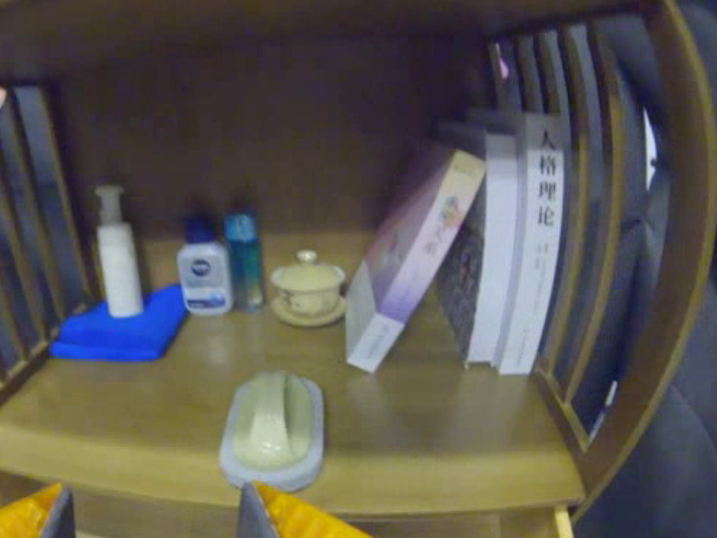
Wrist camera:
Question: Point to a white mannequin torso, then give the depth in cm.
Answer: I don't see any white mannequin torso in this image.

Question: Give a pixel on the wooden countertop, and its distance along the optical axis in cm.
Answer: (428, 446), 34.8 centimeters

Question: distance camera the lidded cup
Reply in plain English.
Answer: I'd say 50.7 centimeters.

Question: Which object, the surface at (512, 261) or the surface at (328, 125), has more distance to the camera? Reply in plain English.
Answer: The surface at (328, 125) is the farther one.

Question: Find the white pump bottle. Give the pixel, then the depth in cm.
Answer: (117, 253), 50.6 centimeters

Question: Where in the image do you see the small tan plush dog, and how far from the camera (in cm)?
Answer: I can't spot any small tan plush dog.

